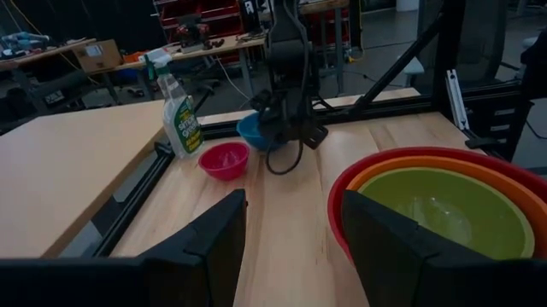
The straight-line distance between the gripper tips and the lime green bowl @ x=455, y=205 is 362 millimetres.
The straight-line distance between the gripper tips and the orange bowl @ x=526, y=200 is 344 millimetres.
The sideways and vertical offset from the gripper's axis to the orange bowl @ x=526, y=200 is 275 millimetres to the right and 99 millimetres down.
